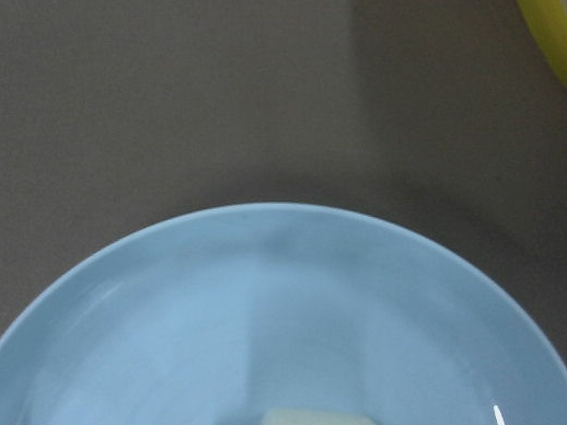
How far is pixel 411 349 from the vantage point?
0.515 ft

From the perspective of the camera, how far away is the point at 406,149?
0.16 metres

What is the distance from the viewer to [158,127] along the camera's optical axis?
0.516ft

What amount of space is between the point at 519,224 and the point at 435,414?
0.213 ft

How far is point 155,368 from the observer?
15.5 centimetres

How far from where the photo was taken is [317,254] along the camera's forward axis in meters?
0.15

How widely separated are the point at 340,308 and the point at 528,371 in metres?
0.06

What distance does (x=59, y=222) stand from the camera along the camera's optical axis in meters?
0.16

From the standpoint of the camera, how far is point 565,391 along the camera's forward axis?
0.14 metres

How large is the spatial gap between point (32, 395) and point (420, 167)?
137 millimetres

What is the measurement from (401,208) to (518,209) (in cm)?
3.7

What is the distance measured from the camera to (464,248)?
163 millimetres

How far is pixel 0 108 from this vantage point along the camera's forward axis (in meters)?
0.15

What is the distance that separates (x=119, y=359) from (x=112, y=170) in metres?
0.06

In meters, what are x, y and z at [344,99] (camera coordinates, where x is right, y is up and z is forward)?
(0.019, 0.036, 0.160)

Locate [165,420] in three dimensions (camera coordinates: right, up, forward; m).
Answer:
(-0.036, -0.064, 0.156)

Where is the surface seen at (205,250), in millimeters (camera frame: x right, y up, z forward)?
(-23, -11, 148)

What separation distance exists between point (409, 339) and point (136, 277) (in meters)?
0.08
